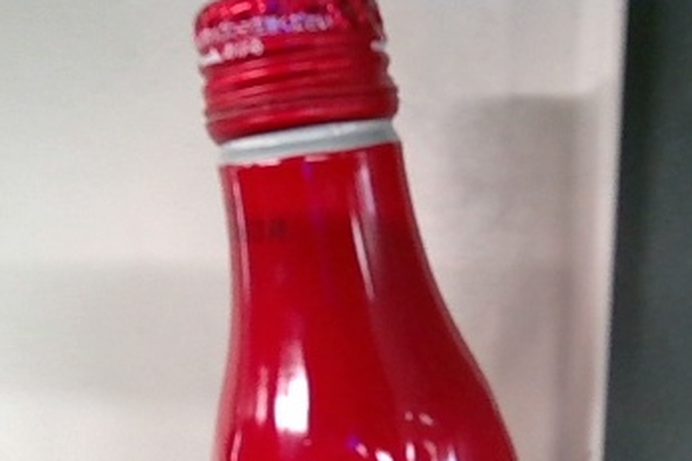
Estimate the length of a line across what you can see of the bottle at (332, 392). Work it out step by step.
Physical size ≈ 3.9 cm
Edge pixels: (222, 399), (484, 383)
Size in pixels = √((484 - 222)² + (399 - 383)²) = 262 px
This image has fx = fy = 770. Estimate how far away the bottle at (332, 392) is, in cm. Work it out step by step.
Depth = focal length · physical size / size in pixels = 770 · 3.9 / 262 = 11.5 cm
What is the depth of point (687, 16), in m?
0.161
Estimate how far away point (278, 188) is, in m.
0.105
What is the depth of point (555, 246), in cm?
17.0
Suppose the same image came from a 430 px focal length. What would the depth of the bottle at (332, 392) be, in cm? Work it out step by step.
Depth = focal length · physical size / size in pixels = 430 · 3.9 / 262 = 6.4 cm
